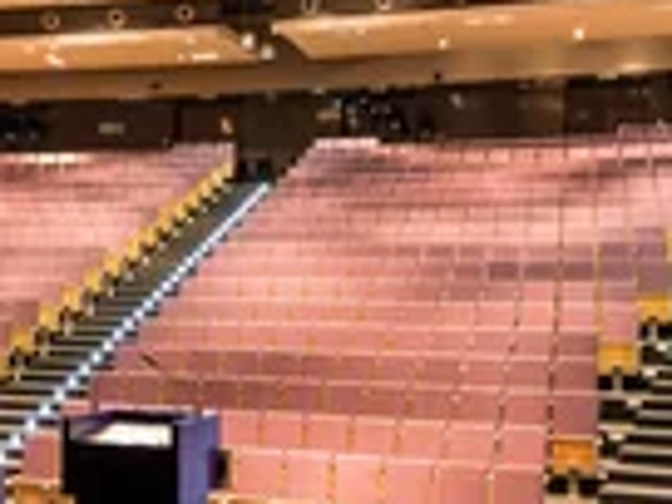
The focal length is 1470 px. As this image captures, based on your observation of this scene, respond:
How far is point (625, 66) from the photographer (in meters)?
15.6

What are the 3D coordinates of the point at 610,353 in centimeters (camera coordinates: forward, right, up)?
(845, 144, -56)

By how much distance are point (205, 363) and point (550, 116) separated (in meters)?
8.90

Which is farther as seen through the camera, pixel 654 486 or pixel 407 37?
pixel 407 37

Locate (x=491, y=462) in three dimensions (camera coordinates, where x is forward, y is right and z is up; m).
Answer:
(6.78, 0.66, -0.94)

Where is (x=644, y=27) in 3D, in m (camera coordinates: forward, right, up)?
(14.58, 2.77, 2.08)

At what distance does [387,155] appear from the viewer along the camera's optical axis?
45.8 feet

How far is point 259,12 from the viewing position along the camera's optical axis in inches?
538

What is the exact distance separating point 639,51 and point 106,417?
11.8 metres

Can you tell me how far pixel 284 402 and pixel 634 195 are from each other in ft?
15.1

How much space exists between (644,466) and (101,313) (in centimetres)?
424

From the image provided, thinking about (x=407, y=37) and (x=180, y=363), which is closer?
(x=180, y=363)

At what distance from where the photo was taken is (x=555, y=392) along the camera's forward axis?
7.51m

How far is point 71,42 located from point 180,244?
3.40m

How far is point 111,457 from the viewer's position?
433 centimetres

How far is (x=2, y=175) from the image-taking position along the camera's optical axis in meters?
14.0

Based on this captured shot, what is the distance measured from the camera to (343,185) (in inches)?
506

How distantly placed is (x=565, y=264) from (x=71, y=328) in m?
3.21

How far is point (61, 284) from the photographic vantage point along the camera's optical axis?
1011 centimetres

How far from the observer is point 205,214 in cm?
1312
